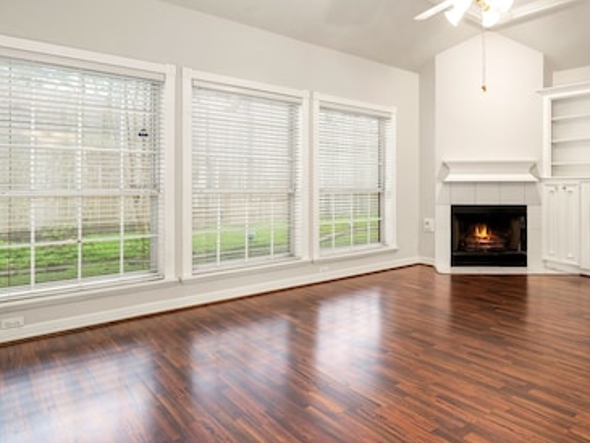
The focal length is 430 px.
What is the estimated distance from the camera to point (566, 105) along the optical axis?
5.07m

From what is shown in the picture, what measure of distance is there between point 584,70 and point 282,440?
5.84 metres

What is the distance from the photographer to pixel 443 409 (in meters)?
2.13

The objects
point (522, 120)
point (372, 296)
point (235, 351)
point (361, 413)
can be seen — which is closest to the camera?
point (361, 413)

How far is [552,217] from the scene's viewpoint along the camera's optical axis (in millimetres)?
5051

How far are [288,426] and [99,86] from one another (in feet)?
10.3

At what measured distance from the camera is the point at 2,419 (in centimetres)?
246

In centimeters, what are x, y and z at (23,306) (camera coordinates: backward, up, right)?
(-363, -60, -192)

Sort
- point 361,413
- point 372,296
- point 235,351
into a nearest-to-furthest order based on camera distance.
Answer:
point 361,413 < point 235,351 < point 372,296

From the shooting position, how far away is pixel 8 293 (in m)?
3.67

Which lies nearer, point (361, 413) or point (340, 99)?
point (361, 413)

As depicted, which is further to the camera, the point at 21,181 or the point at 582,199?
the point at 582,199

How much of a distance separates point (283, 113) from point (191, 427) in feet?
11.3

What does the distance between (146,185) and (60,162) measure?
2.15ft

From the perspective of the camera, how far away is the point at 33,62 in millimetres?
3561

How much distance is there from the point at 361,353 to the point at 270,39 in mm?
3332

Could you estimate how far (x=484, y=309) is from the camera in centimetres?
379

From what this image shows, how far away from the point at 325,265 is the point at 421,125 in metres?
2.46

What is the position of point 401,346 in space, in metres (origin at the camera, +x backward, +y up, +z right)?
(-3.01, -0.88, 0.77)

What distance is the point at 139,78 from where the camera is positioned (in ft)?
13.0

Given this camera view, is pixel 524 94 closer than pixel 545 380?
No

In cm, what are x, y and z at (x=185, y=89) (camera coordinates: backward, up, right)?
(-412, 122, -96)

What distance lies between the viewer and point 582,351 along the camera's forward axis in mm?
2674
